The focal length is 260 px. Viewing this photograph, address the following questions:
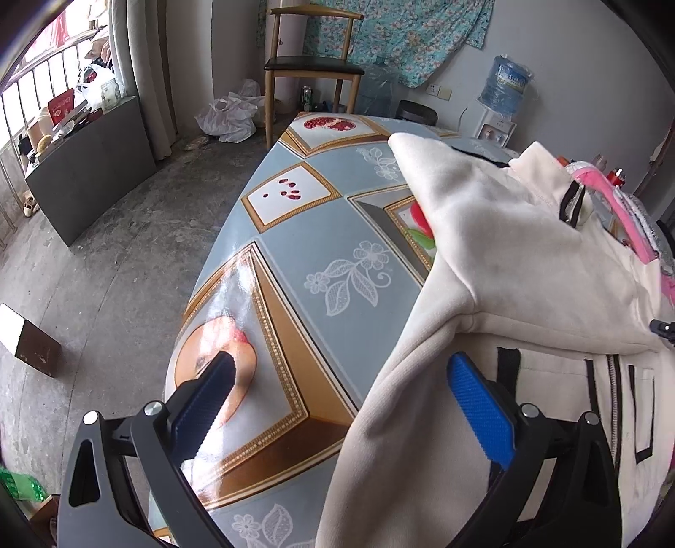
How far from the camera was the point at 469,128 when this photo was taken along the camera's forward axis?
133.8 centimetres

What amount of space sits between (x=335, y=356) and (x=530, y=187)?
12.97 inches

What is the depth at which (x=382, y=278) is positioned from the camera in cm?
15.4

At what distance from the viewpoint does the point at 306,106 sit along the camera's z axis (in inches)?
52.96

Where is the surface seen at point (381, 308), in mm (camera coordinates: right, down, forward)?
(24, 14, 143)

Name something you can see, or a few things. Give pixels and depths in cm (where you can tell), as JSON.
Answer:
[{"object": "cream zip-up jacket", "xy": [506, 261], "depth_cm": 15.5}, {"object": "patterned table", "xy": [304, 253], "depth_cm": 16.0}, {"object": "wooden chair", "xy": [312, 63], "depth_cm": 77.4}, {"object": "dark cabinet", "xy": [85, 169]}, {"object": "small box", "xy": [30, 342]}, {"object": "water dispenser", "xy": [504, 91]}]

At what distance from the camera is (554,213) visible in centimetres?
24.0

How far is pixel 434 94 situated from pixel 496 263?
176.7 centimetres

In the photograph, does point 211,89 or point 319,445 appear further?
point 211,89

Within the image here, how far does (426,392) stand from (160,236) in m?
0.921

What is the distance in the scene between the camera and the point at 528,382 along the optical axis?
115 millimetres

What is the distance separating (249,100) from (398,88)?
909 millimetres

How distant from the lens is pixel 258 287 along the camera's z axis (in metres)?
0.147

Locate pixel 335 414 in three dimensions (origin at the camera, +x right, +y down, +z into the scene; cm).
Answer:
(-0.1, 6.0, 10.9)

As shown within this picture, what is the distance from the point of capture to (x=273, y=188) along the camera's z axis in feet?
0.674

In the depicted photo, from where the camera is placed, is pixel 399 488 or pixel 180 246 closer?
pixel 399 488

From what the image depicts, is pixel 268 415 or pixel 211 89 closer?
pixel 268 415

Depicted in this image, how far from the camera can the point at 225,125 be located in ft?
3.386
